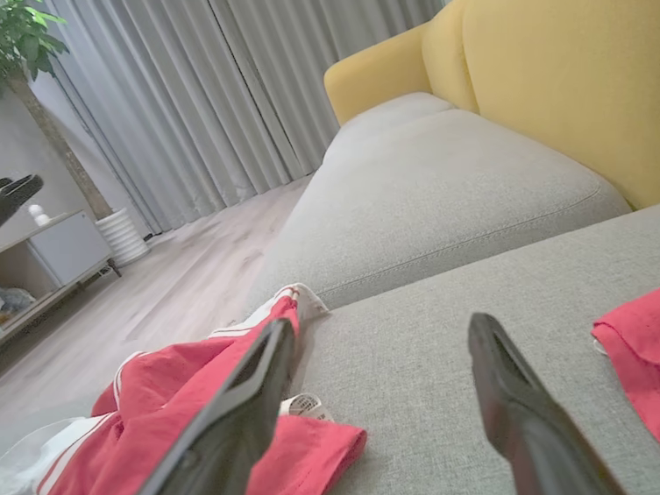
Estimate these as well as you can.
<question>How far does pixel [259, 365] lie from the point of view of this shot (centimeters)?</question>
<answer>The z-distance from the camera to pixel [259, 365] is 9 centimetres.</answer>
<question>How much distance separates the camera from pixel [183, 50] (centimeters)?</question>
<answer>The camera is separated from pixel [183, 50] by 353 centimetres.</answer>
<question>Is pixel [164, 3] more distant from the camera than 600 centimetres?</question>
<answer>No</answer>
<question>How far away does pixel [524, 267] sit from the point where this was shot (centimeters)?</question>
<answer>The z-distance from the camera to pixel [524, 267] is 34 centimetres.</answer>
